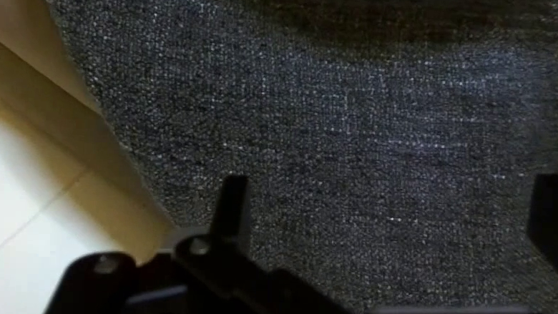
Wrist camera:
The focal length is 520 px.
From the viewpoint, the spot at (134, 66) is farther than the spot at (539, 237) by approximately 5.3 inches.
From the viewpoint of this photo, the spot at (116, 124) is 11.5 inches away.
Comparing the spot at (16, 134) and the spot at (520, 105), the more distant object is the spot at (16, 134).
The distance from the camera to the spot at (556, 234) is 5.7 inches.
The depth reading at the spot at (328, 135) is 11.9 inches.
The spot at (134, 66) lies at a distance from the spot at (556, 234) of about 8.9 inches.
